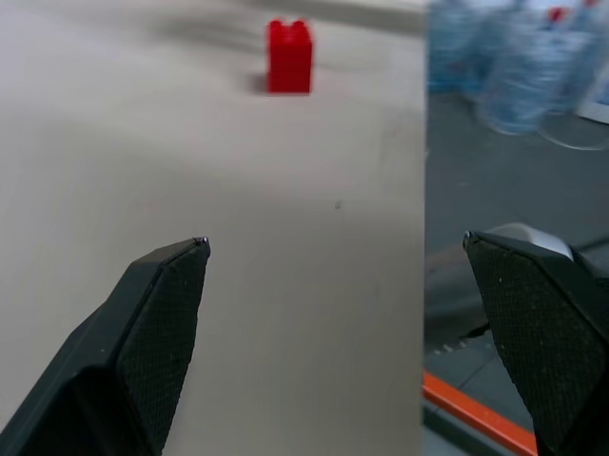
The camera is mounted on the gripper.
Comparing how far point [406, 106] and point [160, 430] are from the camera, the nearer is point [160, 430].
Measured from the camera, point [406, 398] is 139 mm away.
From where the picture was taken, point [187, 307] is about 85 mm away.
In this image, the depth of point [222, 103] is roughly 277 mm.
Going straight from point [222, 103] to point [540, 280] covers 253 mm.
